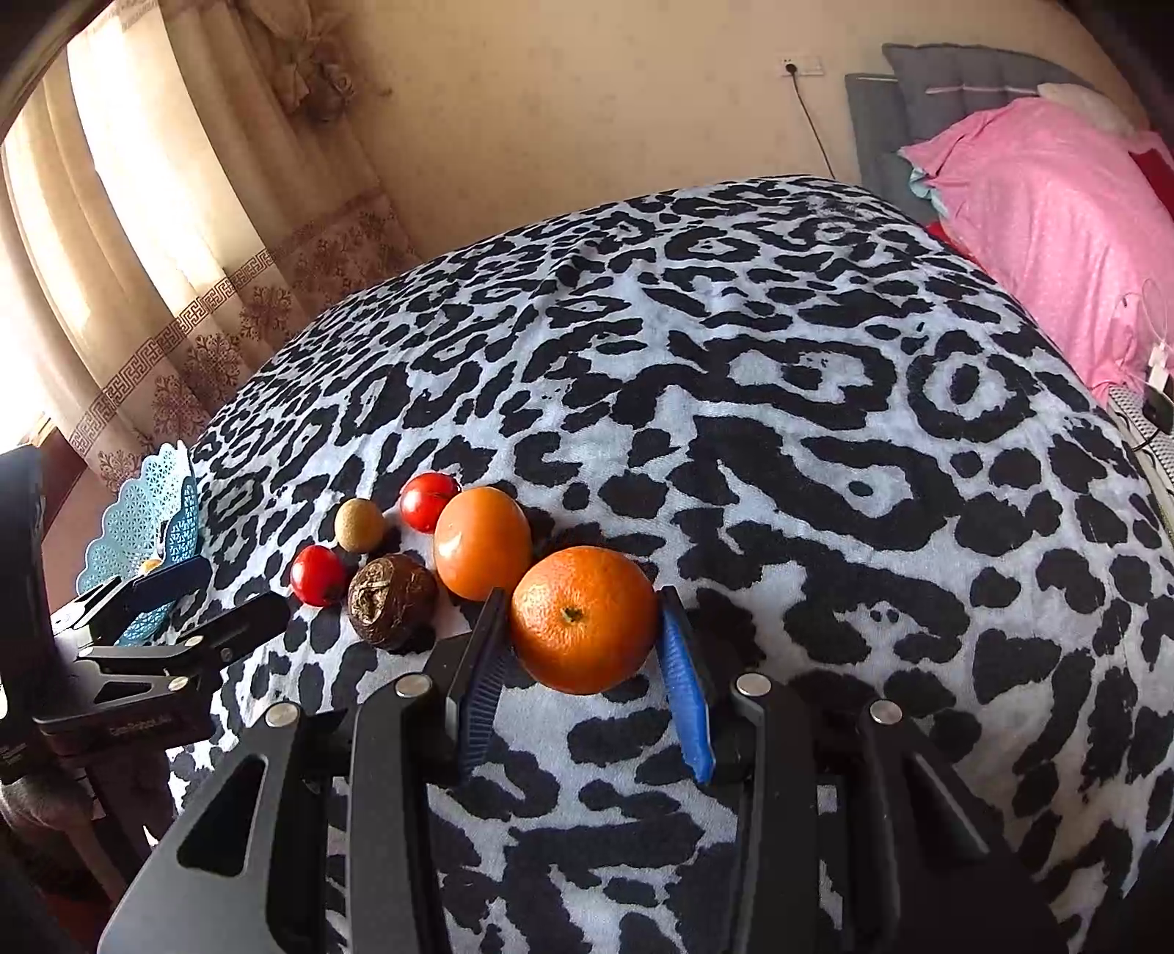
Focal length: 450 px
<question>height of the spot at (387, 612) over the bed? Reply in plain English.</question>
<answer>It's 16 millimetres up.</answer>
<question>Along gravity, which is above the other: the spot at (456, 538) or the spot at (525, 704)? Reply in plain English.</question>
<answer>It's the spot at (456, 538).</answer>
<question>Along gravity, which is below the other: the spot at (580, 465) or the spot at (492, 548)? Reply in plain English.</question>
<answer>It's the spot at (580, 465).</answer>
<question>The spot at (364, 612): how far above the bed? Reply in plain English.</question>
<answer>It's 19 millimetres up.</answer>
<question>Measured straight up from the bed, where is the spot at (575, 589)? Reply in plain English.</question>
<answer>It's 44 millimetres up.</answer>
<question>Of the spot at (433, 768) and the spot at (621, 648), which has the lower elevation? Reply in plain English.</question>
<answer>The spot at (621, 648) is lower.</answer>
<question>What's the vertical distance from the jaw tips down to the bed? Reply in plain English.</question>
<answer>The drop is 18 millimetres.</answer>
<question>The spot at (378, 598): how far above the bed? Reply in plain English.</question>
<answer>It's 19 millimetres up.</answer>
